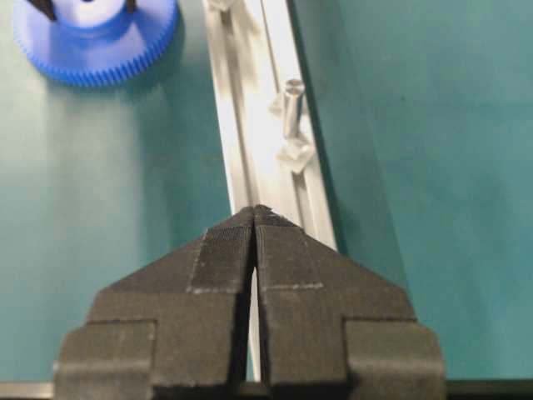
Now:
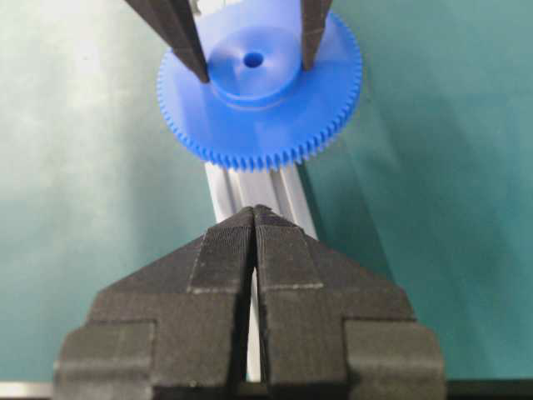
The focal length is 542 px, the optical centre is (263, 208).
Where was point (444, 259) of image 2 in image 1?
[466, 284]
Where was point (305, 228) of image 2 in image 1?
[325, 241]
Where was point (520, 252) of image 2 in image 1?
out of view
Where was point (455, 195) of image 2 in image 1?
[484, 214]
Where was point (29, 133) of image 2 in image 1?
[35, 103]
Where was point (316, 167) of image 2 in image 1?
[340, 169]
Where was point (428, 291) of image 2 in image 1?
[446, 316]
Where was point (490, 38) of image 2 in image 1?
out of view
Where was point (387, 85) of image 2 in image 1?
[424, 83]
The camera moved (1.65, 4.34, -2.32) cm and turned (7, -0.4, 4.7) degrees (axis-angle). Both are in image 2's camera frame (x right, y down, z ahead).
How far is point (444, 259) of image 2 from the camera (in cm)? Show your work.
Match in image 1: (466, 284)
Lens distortion: small
Corrected for the turn = (466, 284) rotated by (-7, 0.4, -4.7) degrees = (484, 336)
Shift in y = 336 - 259 = 77 px
Pixels from centre = 336 - 208 = 128 px
Depth = (focal length * move down - pixels from centre * move ahead) / shift = (542 * 4.34 - 128 * (-2.32)) / 77 = (2352.28 - (-296.96)) / 77 = 2649.24 / 77 = 34.4 cm
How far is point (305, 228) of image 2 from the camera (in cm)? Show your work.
Match in image 1: (325, 241)
Lens distortion: small
Corrected for the turn = (325, 241) rotated by (-7, 0.4, -4.7) degrees = (335, 303)
Shift in y = 303 - 228 = 75 px
Pixels from centre = 303 - 208 = 95 px
Depth = (focal length * move down - pixels from centre * move ahead) / shift = (542 * 4.34 - 95 * (-2.32)) / 75 = (2352.28 - (-220.4)) / 75 = 2572.68 / 75 = 34.3 cm
